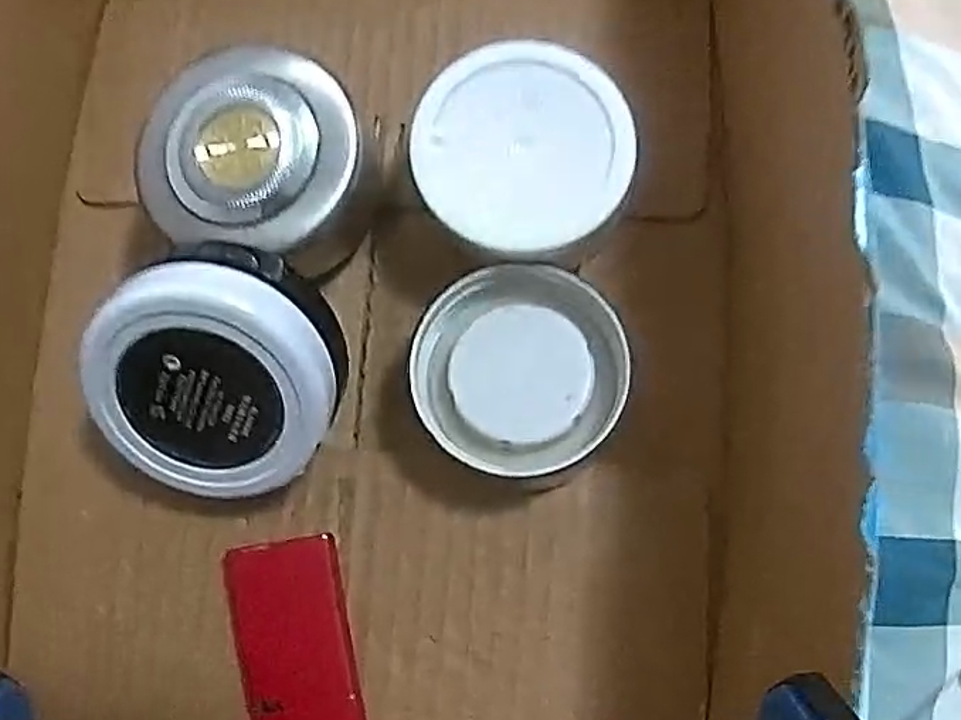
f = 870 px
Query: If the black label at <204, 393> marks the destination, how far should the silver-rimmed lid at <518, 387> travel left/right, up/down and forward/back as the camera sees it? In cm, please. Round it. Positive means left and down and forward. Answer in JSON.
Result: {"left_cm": 9, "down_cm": 0, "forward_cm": -1}
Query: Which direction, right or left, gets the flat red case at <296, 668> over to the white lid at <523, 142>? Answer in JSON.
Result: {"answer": "right"}
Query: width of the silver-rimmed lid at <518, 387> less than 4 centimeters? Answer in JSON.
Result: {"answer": false}
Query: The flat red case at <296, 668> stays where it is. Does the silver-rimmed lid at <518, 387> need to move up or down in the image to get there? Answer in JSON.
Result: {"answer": "down"}
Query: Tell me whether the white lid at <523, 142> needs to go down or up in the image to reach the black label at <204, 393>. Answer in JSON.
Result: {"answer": "down"}
